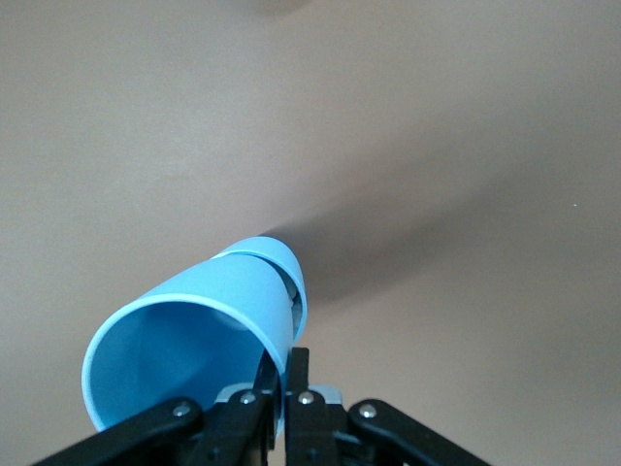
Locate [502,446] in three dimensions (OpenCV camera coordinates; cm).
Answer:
(19.7, 22.0, 38.7)

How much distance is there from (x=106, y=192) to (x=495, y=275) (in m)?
0.36

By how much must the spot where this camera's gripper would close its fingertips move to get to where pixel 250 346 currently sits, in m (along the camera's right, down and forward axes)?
(-0.027, 0.009, 0.067)

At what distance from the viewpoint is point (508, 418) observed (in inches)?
14.98

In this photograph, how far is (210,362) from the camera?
0.698 ft

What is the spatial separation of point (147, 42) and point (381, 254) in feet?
0.87

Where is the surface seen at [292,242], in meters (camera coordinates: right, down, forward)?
(-0.018, 0.007, 0.338)

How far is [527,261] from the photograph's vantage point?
1.129 ft

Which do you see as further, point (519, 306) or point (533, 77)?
point (519, 306)

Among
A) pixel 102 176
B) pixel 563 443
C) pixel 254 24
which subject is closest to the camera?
pixel 254 24

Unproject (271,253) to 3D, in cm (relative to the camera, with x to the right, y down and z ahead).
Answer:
(-2.8, 1.3, 24.8)

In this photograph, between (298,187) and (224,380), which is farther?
(298,187)

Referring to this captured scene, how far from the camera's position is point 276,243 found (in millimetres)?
311

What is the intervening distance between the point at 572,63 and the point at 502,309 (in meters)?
0.22

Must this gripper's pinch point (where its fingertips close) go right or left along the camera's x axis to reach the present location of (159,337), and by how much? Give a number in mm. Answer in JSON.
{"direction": "left", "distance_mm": 70}

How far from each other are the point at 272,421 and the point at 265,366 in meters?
0.02

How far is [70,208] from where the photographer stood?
0.33 m

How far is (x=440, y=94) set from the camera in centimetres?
31.2

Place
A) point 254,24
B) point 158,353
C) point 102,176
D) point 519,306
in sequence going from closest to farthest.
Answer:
1. point 158,353
2. point 254,24
3. point 102,176
4. point 519,306

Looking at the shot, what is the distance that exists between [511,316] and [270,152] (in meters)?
0.27

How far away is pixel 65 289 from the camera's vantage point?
1.135 feet

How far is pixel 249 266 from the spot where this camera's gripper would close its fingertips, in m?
0.06

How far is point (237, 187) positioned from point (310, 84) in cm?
10.6

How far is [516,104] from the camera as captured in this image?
314 mm

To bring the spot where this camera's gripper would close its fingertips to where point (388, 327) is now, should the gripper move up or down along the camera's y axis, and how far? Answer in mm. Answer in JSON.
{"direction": "down", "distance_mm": 29}

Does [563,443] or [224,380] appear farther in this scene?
[563,443]

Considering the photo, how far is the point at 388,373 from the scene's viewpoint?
1.206ft
